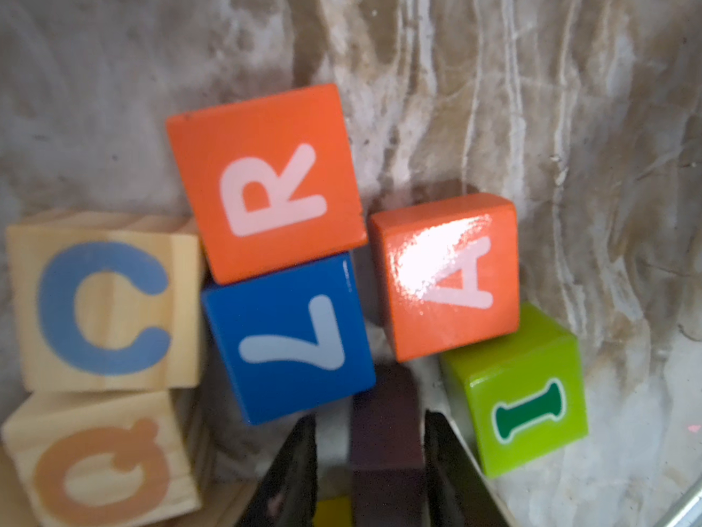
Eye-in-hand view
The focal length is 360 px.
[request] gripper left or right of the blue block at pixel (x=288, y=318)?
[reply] Right.
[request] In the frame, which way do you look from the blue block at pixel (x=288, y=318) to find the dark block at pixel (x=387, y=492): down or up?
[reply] Down.
